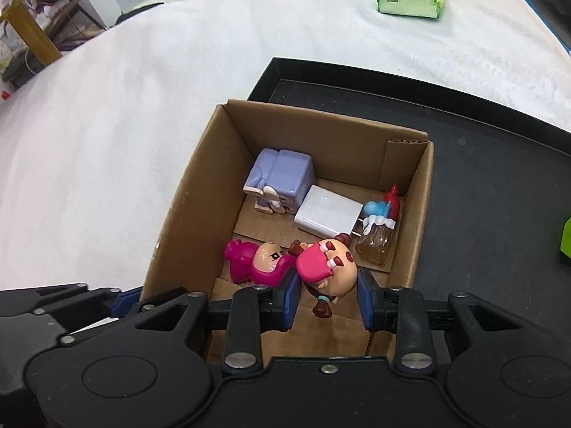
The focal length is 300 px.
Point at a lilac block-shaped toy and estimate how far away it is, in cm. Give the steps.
Location: (281, 177)
Edges: (251, 168), (306, 192)
Apparent size = sqrt((306 - 251)^2 + (192 - 168)^2) = 60 px
Actual size ≈ 4.9 cm
Depth = focal length * actual size / apparent size = 300 * 4.9 / 60 = 24.5 cm
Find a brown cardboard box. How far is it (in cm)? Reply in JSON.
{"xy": [360, 157], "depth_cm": 22.5}
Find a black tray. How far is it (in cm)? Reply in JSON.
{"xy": [511, 175], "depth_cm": 27.4}
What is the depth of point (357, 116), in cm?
30.9
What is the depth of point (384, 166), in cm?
22.4
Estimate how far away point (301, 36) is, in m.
0.383
